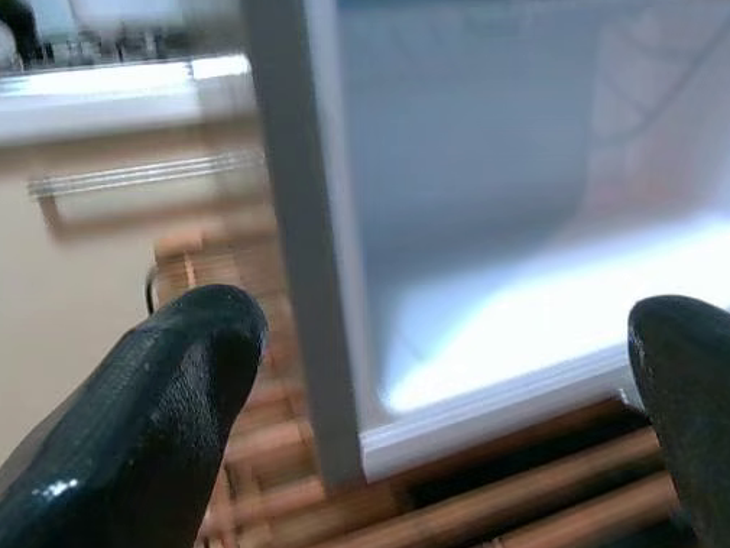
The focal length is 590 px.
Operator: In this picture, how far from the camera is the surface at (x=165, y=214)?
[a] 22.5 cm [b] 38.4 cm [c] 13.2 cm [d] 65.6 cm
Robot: d
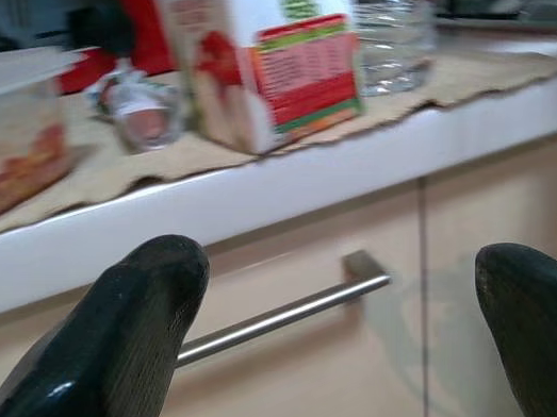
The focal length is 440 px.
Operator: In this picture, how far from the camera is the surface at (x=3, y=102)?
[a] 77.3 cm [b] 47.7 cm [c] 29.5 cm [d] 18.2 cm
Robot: d
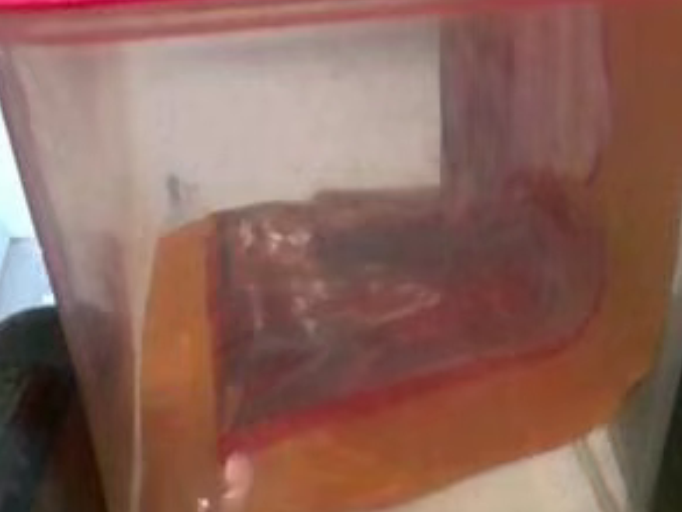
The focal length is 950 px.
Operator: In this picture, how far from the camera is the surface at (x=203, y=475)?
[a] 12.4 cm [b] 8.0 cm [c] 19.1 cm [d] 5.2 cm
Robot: b
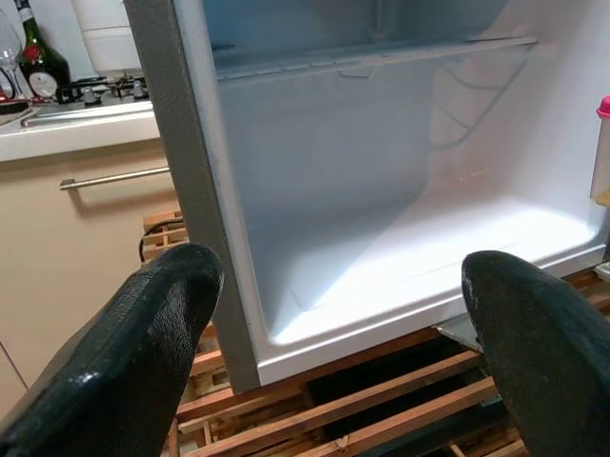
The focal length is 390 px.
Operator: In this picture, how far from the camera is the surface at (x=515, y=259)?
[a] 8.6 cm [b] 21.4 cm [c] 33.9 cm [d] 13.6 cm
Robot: a
